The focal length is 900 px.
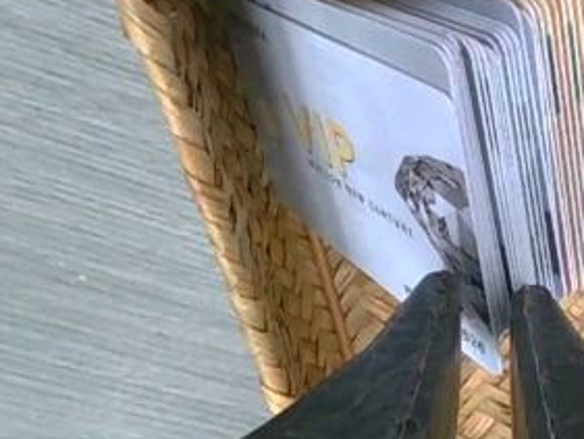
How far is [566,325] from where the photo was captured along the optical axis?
0.111 m

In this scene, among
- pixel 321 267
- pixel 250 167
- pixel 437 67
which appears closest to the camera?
pixel 437 67

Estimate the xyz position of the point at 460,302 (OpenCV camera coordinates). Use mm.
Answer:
(27, 13, 141)

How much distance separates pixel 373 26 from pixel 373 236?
1.76 inches

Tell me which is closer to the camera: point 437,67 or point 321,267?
point 437,67

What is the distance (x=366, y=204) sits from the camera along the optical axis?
16.5cm

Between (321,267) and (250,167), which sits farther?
(321,267)

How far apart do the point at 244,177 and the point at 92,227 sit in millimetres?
75

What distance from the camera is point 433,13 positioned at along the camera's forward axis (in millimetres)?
135

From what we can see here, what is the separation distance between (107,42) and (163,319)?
0.079 metres

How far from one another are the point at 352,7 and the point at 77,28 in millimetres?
91

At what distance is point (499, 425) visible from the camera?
263 mm

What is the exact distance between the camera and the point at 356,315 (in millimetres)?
242

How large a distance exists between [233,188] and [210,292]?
83mm

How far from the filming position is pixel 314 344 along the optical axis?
0.222 meters

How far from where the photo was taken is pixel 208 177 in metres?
0.161

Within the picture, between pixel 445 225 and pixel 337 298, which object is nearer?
pixel 445 225

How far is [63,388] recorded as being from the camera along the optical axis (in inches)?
10.81

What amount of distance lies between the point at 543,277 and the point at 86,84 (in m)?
0.123

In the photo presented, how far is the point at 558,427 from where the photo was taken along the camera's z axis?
8.0cm

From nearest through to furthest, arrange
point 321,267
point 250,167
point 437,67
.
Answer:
point 437,67
point 250,167
point 321,267

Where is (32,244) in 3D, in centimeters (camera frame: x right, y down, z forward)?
(-6.4, 0.6, 24.9)

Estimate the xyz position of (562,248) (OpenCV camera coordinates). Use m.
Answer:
(0.045, 0.005, 0.144)
